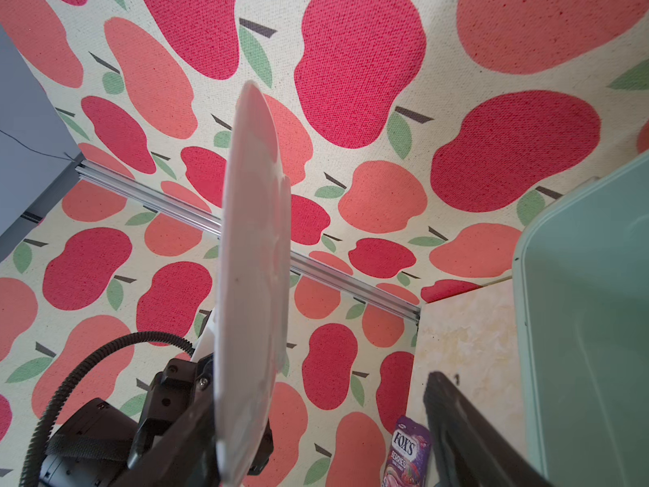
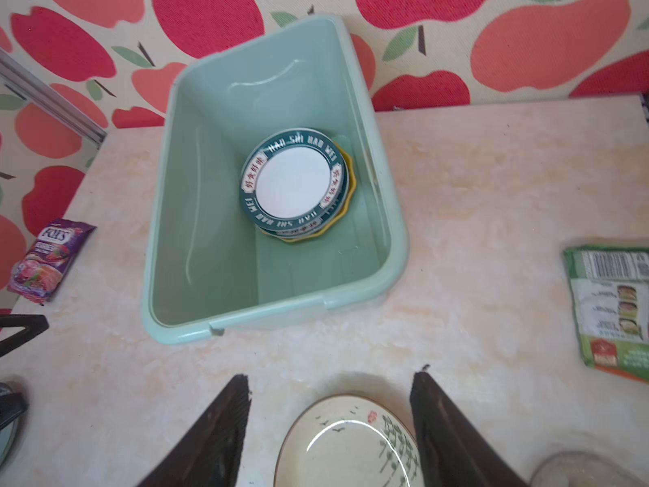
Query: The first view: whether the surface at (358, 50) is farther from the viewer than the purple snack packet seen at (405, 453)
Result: nope
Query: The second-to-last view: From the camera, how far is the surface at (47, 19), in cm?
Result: roughly 40.2 cm
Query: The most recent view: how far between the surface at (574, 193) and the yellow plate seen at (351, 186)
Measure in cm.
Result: roughly 31.4 cm
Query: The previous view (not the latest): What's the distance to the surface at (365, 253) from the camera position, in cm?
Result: roughly 63.2 cm
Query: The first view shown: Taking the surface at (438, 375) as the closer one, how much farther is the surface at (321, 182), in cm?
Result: roughly 38.3 cm
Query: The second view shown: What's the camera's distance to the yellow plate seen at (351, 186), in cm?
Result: roughly 43.7 cm
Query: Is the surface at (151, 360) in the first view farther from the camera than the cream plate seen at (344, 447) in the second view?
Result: yep
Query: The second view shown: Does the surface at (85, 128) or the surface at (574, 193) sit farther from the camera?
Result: the surface at (85, 128)
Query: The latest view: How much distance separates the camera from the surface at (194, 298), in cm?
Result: roughly 31.5 cm
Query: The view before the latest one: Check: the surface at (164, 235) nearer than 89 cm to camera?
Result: yep
